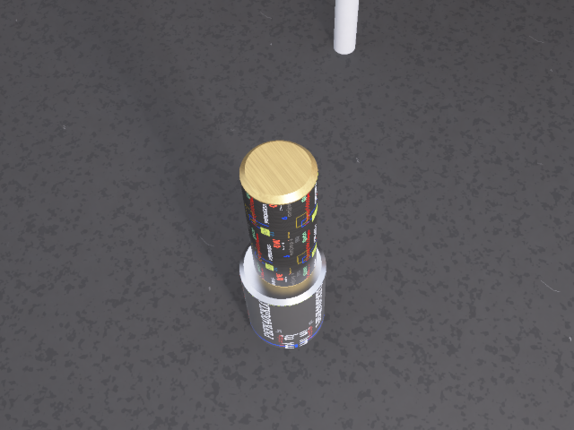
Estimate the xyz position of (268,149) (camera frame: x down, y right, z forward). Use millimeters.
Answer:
(-45, -13, 433)

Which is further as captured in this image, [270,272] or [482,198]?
[482,198]

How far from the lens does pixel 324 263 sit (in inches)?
21.21

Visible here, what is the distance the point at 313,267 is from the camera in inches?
20.59

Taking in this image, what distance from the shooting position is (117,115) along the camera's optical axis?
776 millimetres

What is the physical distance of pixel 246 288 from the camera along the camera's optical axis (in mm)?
531

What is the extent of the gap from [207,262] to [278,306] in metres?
0.16

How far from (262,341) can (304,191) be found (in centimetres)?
24.6

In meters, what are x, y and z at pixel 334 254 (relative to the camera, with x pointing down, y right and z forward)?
(0.042, 0.050, 0.665)

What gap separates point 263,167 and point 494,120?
426 mm

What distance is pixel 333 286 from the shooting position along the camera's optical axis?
64.6 centimetres

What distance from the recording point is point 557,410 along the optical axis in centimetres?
57.4

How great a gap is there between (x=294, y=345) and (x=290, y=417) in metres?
0.07

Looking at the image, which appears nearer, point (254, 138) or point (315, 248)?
point (315, 248)

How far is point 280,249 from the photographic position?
0.47 metres

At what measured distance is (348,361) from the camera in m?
0.60

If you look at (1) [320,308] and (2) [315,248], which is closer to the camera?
(2) [315,248]
